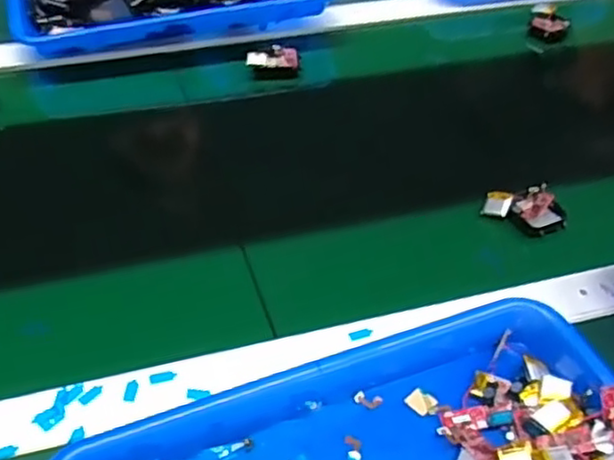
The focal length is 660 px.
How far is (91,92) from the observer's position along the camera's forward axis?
2.267 ft

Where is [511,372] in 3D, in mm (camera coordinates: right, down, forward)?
(128, 91, 410)

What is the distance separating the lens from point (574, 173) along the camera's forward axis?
4.937ft

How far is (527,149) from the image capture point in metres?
1.599

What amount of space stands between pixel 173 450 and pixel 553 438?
0.214 metres

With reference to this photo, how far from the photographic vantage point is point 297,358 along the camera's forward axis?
42.8cm

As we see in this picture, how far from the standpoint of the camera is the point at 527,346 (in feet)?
1.424

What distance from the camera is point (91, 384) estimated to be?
402 mm

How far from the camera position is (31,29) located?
67.6cm

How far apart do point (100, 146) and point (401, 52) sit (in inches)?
21.28

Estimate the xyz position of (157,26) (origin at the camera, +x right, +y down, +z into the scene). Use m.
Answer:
(-0.146, -0.191, 0.686)

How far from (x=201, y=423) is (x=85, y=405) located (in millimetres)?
79

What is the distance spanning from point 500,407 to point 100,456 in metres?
0.236

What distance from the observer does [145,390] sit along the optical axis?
40.1cm

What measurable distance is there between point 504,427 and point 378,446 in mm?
79

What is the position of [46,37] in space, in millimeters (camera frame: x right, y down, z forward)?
(-243, -172, 653)

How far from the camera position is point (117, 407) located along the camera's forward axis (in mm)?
390
